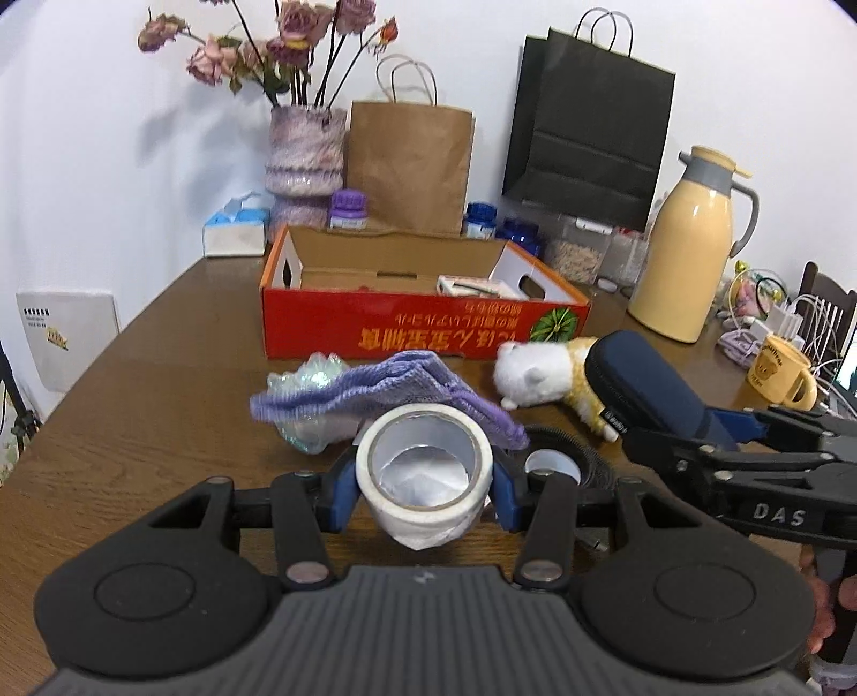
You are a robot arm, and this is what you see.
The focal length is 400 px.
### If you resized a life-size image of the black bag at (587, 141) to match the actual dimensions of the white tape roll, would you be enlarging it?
No.

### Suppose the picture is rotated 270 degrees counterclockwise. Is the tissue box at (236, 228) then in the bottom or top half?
Top.

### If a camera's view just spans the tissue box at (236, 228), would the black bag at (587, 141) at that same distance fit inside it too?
No.

